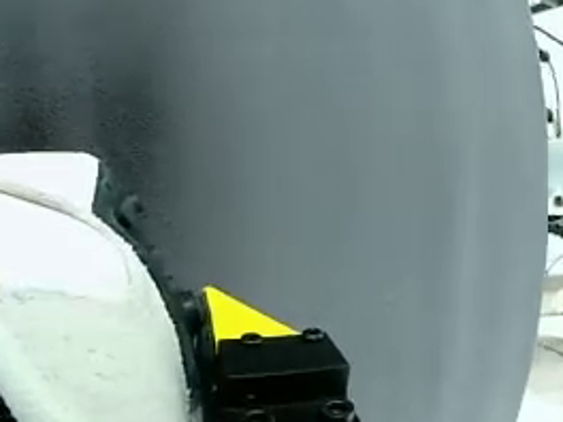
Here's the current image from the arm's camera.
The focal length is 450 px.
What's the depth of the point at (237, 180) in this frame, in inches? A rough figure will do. About 8 inches from the camera.
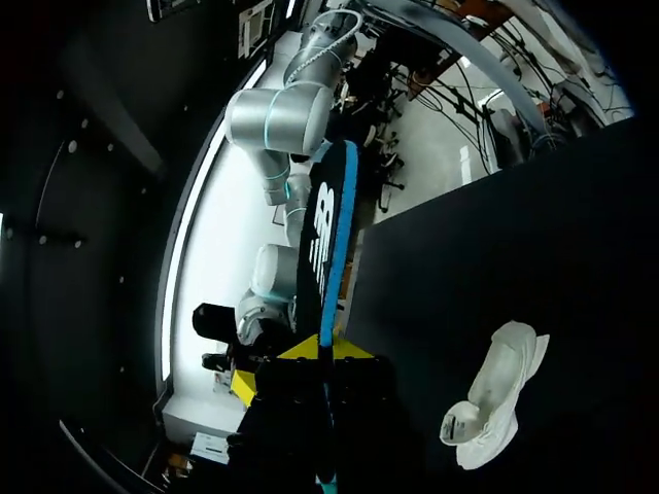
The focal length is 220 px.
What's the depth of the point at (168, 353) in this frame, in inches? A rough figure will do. About 94 inches from the camera.
